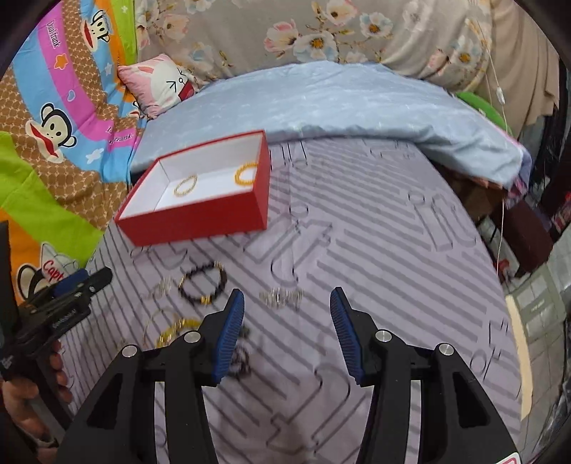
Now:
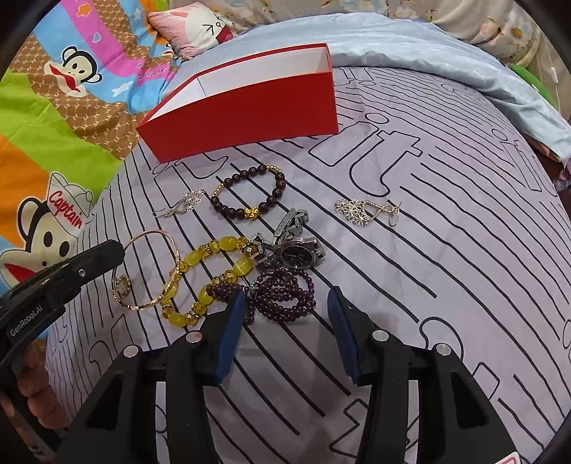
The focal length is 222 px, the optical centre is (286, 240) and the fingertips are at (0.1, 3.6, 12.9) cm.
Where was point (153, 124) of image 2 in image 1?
[127, 221]
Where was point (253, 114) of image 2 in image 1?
[202, 220]
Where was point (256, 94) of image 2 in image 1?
[204, 208]
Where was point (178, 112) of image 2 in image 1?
[146, 216]
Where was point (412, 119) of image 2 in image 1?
[329, 203]
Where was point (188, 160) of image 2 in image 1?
[158, 249]
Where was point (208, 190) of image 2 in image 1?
[175, 279]
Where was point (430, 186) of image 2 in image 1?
[332, 269]
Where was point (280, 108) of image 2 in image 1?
[220, 216]
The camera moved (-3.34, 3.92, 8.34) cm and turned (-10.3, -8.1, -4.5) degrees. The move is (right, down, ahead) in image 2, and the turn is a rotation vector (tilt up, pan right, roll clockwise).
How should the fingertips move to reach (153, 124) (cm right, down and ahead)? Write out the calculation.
Match in image 1: (127, 221)
Lens distortion: too large to triangulate
Depth by eye ~ 19.0 cm
Right of the camera ~ -14.9 cm
Down from the camera ~ -12.9 cm
Offset = (right, down, depth) - fingertips = (-14.9, -12.9, 19.0) - (0.1, 3.6, 12.9) = (-15.0, -16.5, 6.1) cm
Between the fingers? no
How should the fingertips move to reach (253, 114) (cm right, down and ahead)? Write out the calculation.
Match in image 1: (202, 220)
Lens distortion: too large to triangulate
Depth by eye ~ 18.1 cm
Right of the camera ~ -3.1 cm
Down from the camera ~ -11.7 cm
Offset = (right, down, depth) - fingertips = (-3.1, -11.7, 18.1) - (0.1, 3.6, 12.9) = (-3.2, -15.3, 5.2) cm
Between the fingers? no
